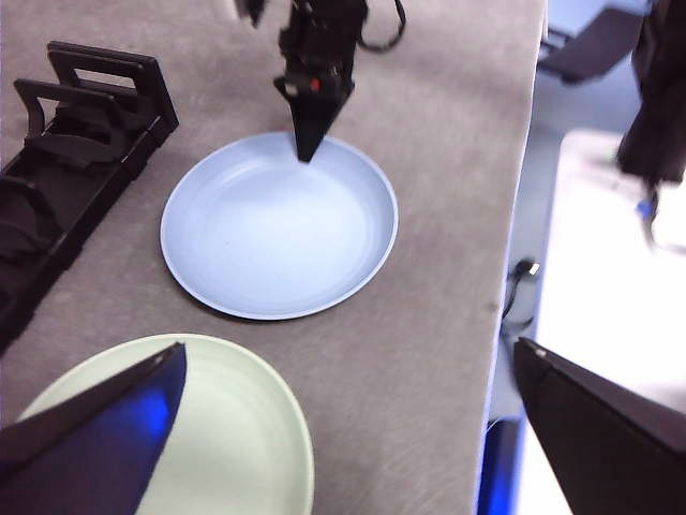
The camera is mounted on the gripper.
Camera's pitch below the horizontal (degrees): 54°
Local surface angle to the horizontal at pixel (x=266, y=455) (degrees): 14°
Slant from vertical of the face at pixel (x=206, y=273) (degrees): 64°
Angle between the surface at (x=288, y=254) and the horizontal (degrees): 0°
